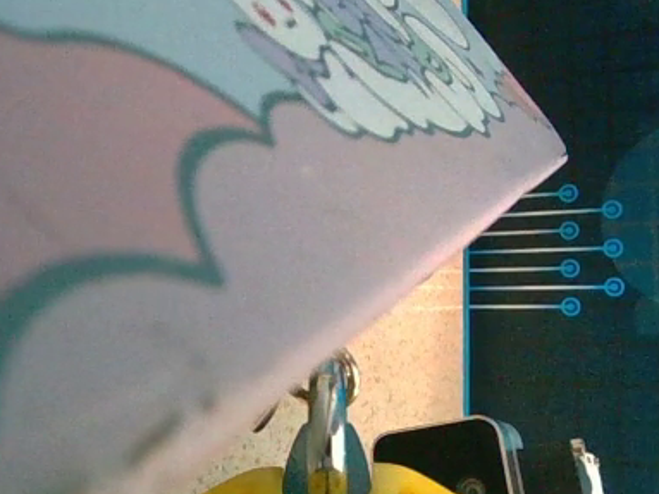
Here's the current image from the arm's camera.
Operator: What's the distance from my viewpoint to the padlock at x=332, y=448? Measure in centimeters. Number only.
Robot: 7.8
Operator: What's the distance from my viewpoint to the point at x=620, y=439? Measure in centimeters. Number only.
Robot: 60.7
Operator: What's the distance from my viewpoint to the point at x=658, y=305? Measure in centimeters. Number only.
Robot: 61.1
